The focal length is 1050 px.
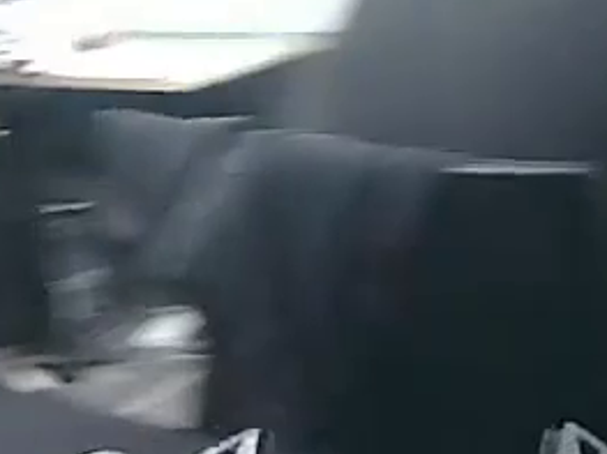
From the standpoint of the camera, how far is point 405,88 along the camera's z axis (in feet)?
2.751

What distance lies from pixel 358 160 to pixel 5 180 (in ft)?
5.339

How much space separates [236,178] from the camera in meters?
0.794

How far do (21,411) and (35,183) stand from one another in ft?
5.234

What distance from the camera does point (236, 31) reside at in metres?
2.888

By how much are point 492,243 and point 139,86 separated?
137.2 centimetres

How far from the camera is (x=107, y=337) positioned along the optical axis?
2.401 metres

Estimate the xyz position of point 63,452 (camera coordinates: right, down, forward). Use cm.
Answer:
(-15.9, 15.0, 69.9)

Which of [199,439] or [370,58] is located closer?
[199,439]

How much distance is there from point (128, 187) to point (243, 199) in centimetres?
11.9

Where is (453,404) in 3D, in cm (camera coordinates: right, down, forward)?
(11.6, 13.8, 80.3)

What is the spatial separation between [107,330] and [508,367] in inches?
69.67

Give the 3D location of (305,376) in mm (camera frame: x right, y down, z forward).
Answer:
(2, 118, 818)

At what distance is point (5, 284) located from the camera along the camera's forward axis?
7.511ft

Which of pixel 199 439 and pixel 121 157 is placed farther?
pixel 121 157

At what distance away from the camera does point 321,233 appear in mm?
780

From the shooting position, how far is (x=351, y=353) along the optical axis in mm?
800

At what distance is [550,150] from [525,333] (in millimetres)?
139

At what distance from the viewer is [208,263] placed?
2.657 feet

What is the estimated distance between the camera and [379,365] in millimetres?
799
